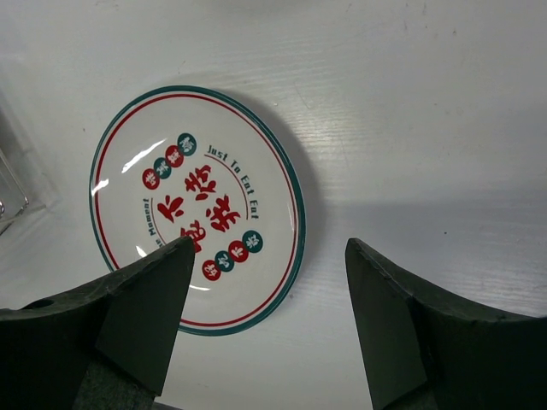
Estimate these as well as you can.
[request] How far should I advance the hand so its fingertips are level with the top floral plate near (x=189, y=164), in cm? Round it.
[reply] Close to 12 centimetres.
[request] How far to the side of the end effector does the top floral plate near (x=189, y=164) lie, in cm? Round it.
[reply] 7 centimetres to the left.
